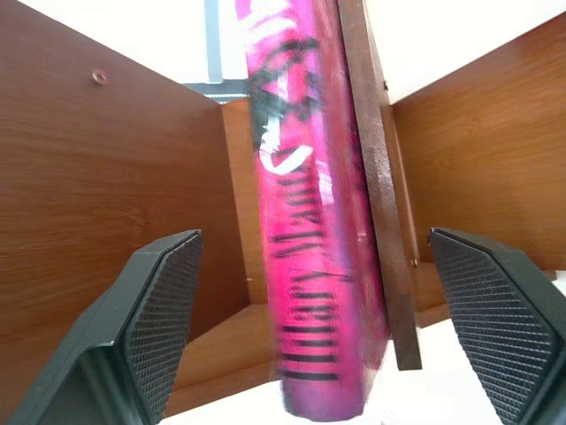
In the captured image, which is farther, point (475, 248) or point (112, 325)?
point (475, 248)

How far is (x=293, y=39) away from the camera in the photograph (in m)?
0.084

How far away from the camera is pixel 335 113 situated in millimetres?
85

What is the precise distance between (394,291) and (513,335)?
32mm

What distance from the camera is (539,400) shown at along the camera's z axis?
64 mm

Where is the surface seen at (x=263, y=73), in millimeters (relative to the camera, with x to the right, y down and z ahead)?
(-5, -34, 84)

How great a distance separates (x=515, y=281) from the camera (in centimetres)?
7.1

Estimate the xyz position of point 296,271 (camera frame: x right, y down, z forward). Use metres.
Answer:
(0.003, 0.013, 0.077)

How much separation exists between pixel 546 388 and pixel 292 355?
0.158 feet

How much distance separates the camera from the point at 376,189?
100 millimetres

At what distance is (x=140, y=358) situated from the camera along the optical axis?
65mm

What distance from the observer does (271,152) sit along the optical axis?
82 mm

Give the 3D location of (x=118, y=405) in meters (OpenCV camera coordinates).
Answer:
(-0.030, 0.035, 0.063)

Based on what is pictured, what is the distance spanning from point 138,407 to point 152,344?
0.011 metres

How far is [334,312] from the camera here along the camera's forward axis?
0.076m

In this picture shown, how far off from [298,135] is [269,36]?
27mm

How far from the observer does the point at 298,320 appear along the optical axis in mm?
76
